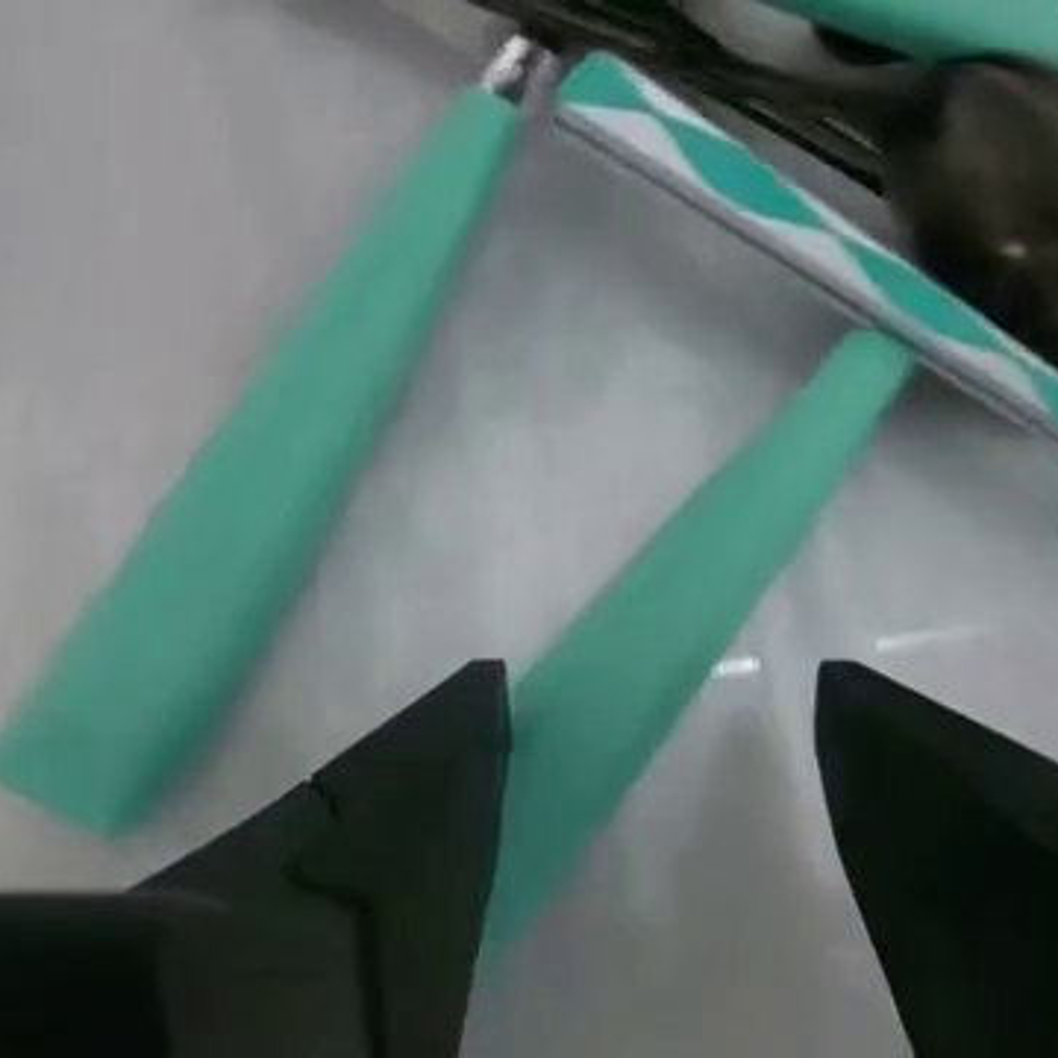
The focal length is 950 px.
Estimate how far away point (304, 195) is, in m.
0.142
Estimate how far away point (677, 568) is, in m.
0.119
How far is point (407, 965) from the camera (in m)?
0.066
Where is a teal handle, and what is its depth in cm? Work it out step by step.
Location: (683, 636)
Edge pixels: (604, 589), (712, 665)
Apparent size = sqrt((712 - 604)^2 + (665 - 589)^2) = 132 px
Real size: about 1.6 cm
Distance from the camera = focal length * real size / apparent size = 950 * 1.6 / 132 = 11.5 cm
